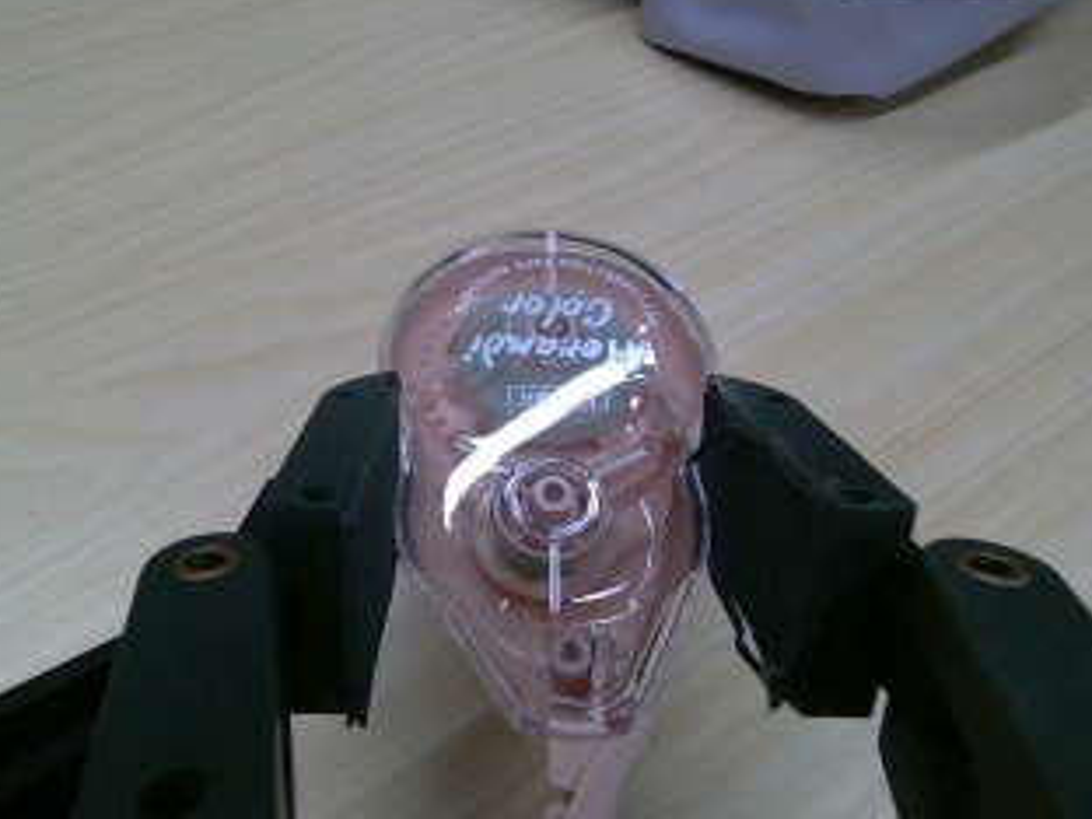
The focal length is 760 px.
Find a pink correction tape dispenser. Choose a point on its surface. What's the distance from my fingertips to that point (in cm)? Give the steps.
Where the fingertips would meet: at (555, 449), depth ≈ 11.4 cm
Pink correction tape dispenser: at (544, 341), depth ≈ 10.4 cm
Ahead = object depth - fingertip depth = 10.4 - 11.4 = -1.0 cm
Right of the fingertips ≈ -0.2 cm
Down from the fingertips ≈ -1.5 cm
Total distance = √(ahead² + right² + down²) = √((-1.0)² + (-0.2)² + (-1.5)²) = 1.8 cm
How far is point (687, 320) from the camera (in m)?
0.108
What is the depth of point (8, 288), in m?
0.193
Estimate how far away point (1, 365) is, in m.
0.177
